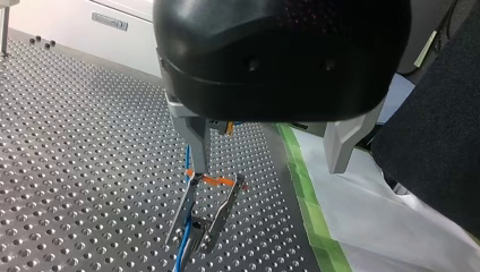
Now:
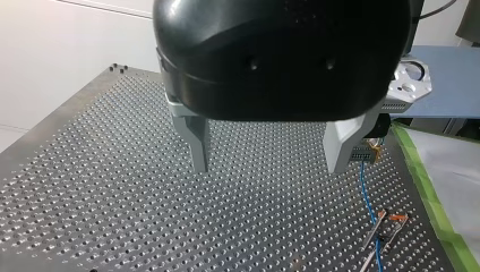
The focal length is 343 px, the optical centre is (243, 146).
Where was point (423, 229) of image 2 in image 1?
[294, 232]
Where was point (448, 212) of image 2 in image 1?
[327, 215]
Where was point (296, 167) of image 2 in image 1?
[140, 146]
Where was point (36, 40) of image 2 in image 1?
out of view
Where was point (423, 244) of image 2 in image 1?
[291, 251]
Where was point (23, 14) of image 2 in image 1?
out of view
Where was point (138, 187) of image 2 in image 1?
out of view
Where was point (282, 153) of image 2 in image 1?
[126, 129]
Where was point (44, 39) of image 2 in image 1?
out of view
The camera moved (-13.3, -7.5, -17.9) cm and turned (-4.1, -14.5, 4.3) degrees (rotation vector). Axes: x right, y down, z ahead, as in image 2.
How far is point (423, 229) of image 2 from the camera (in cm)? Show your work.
Match in image 1: (294, 232)
Lens distortion: small
With the camera's turn undone = (294, 232) rotated by (4.1, 14.5, -4.3) degrees = (393, 204)
Disparity in x = 393 - 423 = -30 px
Pixels from centre = 393 - 243 = 150 px
Depth = (focal length * move right - pixels from centre * move ahead) / disparity = (343 * (-13.3) - 150 * (-17.9)) / (-30) = (-4561.9 - (-2685)) / (-30) = -1876.9 / (-30) = 62.6 cm
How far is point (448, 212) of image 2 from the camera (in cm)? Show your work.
Match in image 1: (327, 215)
Lens distortion: small
With the camera's turn undone = (327, 215) rotated by (4.1, 14.5, -4.3) degrees = (430, 185)
Disparity in y = 185 - 212 = -27 px
Pixels from centre = 185 - 146 = 39 px
Depth = (focal length * move down - pixels from centre * move ahead) / disparity = (343 * (-7.5) - 39 * (-17.9)) / (-27) = (-2572.5 - (-698.1)) / (-27) = -1874.4 / (-27) = 69.4 cm
